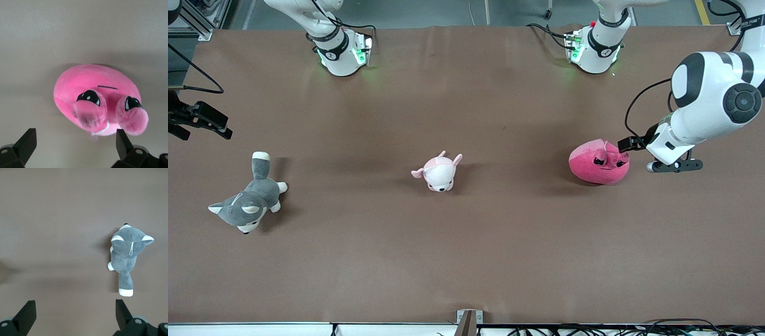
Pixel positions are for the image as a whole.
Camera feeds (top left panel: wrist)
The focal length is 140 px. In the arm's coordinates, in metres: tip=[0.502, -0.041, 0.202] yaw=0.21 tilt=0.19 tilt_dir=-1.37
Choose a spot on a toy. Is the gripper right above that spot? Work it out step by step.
Toy: at (97, 99)
Going straight down, the gripper lands at: (80, 87)
Offset right in the image ≈ 0.029 m
Offset up in the image ≈ 0.033 m (measured parallel to the ground, though from here the point appears below the landing spot)
Image right, in the arm's axes = (cos(yaw), sin(yaw)) = (cos(0.21), sin(0.21)) = (0.978, 0.208)
Image up, in the arm's axes = (-sin(yaw), cos(yaw)) = (-0.208, 0.978)
Move = offset right × image right + offset up × image up = 0.029 × (0.978, 0.208) + 0.033 × (-0.208, 0.978) = (0.021, 0.038) m
Target = tip + move = (0.502, -0.041) + (0.021, 0.038) = (0.523, -0.003) m
Length of the move = √(0.021² + 0.038²) = 0.043 m
Lined up (within 0.02 m)? 0.043 ≥ 0.02, so no
